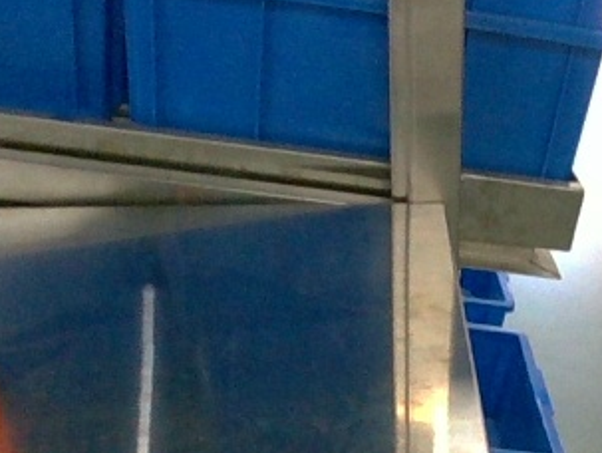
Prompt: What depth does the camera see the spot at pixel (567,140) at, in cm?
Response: 80.3 cm

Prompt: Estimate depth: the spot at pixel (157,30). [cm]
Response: 81.2 cm

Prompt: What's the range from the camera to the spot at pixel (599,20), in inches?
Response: 29.5 in

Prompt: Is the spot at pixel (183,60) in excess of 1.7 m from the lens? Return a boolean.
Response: false

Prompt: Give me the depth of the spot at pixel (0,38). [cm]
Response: 88.9 cm

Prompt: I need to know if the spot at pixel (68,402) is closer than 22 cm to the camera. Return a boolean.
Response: false

